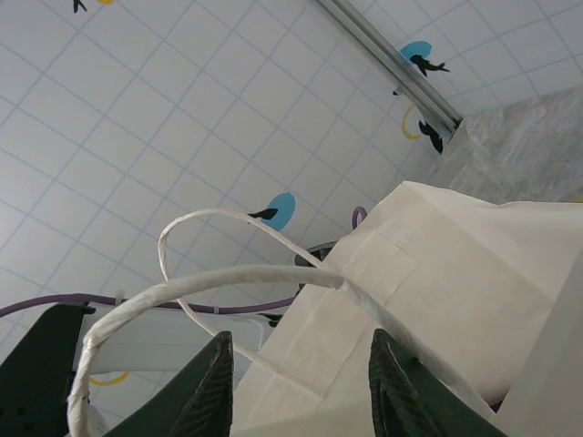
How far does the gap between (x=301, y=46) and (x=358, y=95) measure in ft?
0.469

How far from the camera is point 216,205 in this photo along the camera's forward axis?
63.2 cm

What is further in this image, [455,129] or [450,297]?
[455,129]

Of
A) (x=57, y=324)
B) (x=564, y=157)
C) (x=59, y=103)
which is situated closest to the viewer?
(x=57, y=324)

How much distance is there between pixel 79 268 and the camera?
568 mm

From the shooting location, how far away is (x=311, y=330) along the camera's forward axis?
0.236 m

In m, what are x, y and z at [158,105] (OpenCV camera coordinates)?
(-0.226, -0.189, 0.589)

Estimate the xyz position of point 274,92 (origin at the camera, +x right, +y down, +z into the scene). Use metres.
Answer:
(-0.037, -0.232, 0.651)

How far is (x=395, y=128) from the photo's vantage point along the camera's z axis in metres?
0.740

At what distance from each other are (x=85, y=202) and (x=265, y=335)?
397 millimetres

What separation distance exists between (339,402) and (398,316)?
7.1cm

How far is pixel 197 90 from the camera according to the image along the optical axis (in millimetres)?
607

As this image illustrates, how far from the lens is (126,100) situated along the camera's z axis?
572 mm

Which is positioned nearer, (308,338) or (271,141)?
(308,338)

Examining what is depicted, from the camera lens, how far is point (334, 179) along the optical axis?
70.4 cm

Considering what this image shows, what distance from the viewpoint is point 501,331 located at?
24.8 centimetres

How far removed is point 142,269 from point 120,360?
1.062 ft

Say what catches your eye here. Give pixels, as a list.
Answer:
- thin white handle (228,282)
